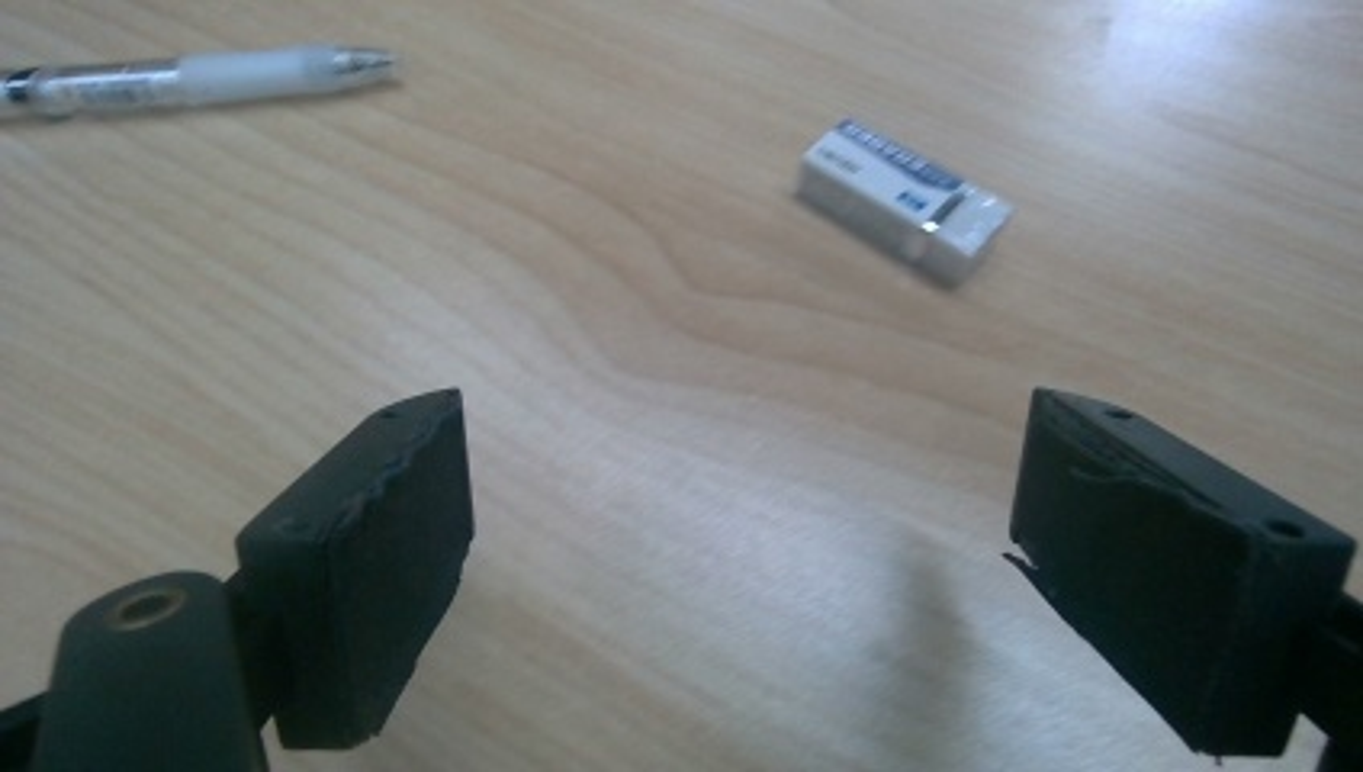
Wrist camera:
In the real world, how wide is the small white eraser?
0.8 inches

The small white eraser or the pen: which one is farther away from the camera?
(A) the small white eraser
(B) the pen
B

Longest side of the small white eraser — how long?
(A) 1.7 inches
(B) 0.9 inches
A

